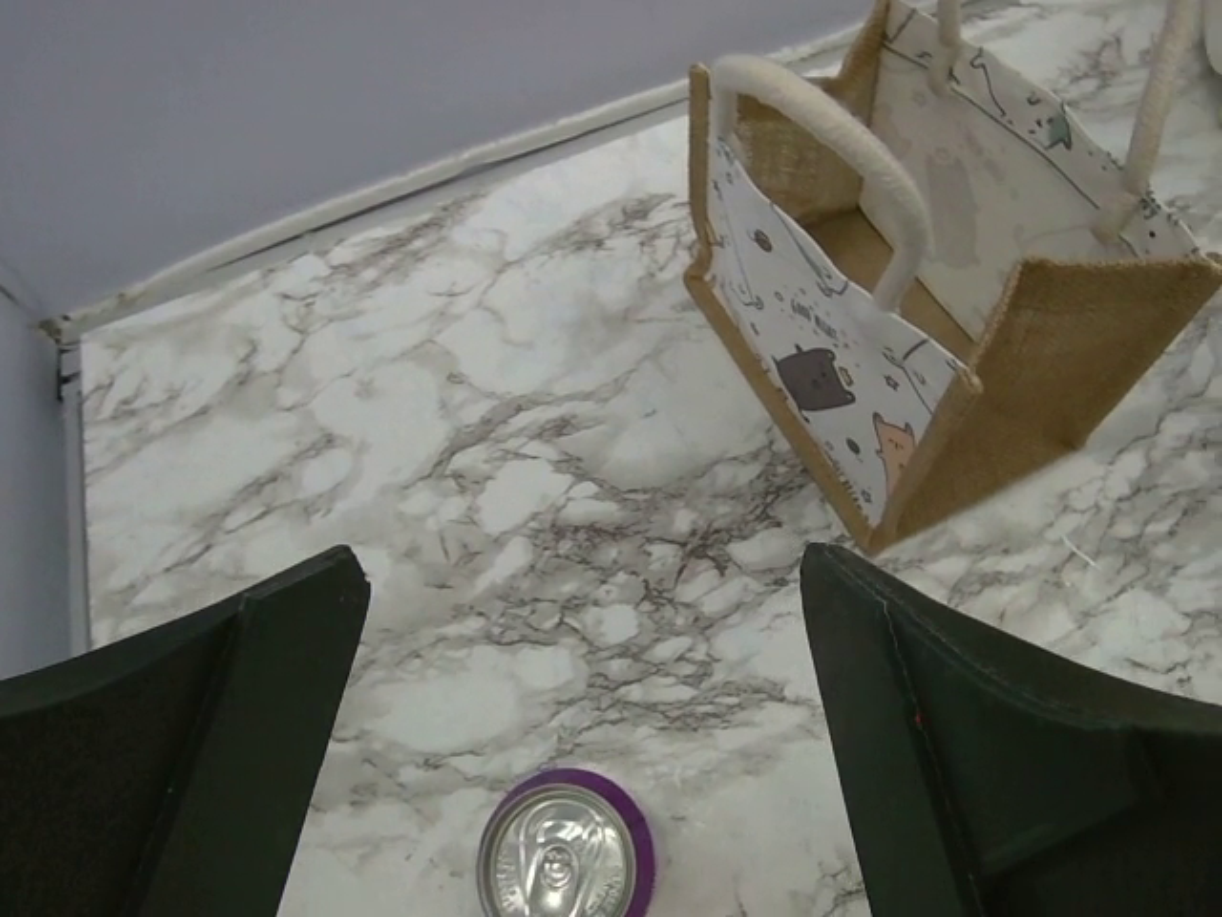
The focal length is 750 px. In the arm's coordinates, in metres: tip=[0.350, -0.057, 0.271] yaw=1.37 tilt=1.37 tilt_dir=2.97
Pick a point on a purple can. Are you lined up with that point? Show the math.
Purple can: at (566, 845)
Where the gripper would land if lowered straight down: (661, 745)
Gap right in the picture ≈ -0.027 m
Gap up in the picture ≈ -0.047 m
Picture right, in the arm's axes = (cos(yaw), sin(yaw)) = (cos(1.37), sin(1.37)) = (0.199, 0.980)
Picture up, in the arm's axes = (-sin(yaw), cos(yaw)) = (-0.980, 0.199)
Move = gap right × picture right + gap up × picture up = -0.027 × (0.199, 0.980) + (-0.047) × (-0.980, 0.199) = (0.041, -0.036) m
Target = tip + move = (0.350, -0.057) + (0.041, -0.036) = (0.391, -0.093) m
Length of the move = √(0.041² + (-0.036)²) = 0.055 m
Lined up (within 0.02 m)? 0.055 ≥ 0.02, so no
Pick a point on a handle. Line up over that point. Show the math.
Handle: at (863, 153)
Where the gripper would land if lowered straight down: (661, 745)
Gap right in the picture ≈ 0.079 m
Gap up in the picture ≈ 0.129 m
Picture right, in the arm's axes = (cos(yaw), sin(yaw)) = (cos(1.37), sin(1.37)) = (0.199, 0.980)
Picture up, in the arm's axes = (-sin(yaw), cos(yaw)) = (-0.980, 0.199)
Move = gap right × picture right + gap up × picture up = 0.079 × (0.199, 0.980) + 0.129 × (-0.980, 0.199) = (-0.111, 0.103) m
Target = tip + move = (0.350, -0.057) + (-0.111, 0.103) = (0.239, 0.046) m
Length of the move = √((-0.111)² + 0.103²) = 0.151 m
Lined up already (within 0.02 m)? 0.151 ≥ 0.02, so no
